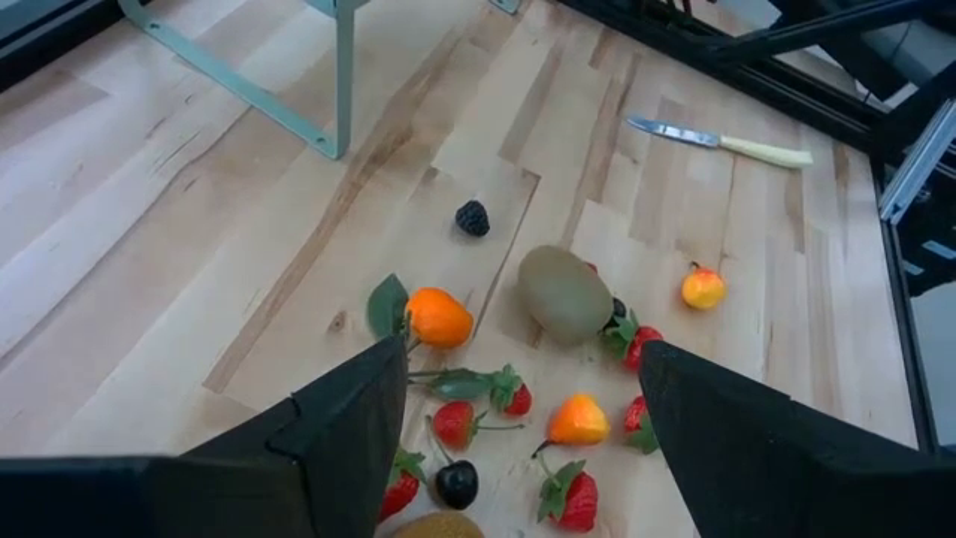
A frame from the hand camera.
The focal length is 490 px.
> Which way should the gripper move sideways to back away from the kiwi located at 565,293, left or right, from the camera's view?
left
> Zoomed in at the top of this image and scrolling down, which of the round orange located at 439,314 or the bumpy black berry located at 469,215 comes into view first?
the bumpy black berry
> If a vertical line through the gripper splits the frame and I delete the piece lacking the kiwi, is it the right or left piece that gets deleted?
left
